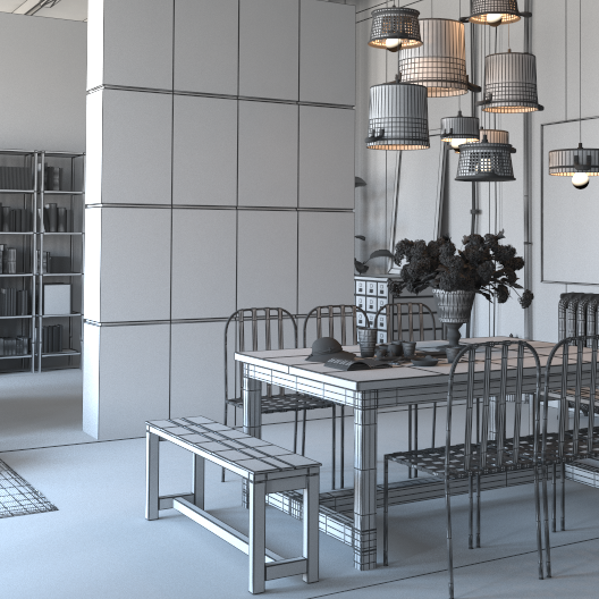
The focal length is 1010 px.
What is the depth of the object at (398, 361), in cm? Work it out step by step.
Edge pixels: (365, 361), (425, 361)
Real size: about 29.6 cm
Apparent size = 425 - 365 = 60 px
Depth = focal length * real size / apparent size = 1010 * 29.6 / 60 = 498.3 cm
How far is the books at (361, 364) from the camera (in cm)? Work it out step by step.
Edge pixels: (324, 363), (390, 364)
Real size: about 30.4 cm
Apparent size = sqrt((390 - 324)^2 + (364 - 363)^2) = 66 px
Depth = focal length * real size / apparent size = 1010 * 30.4 / 66 = 465.2 cm
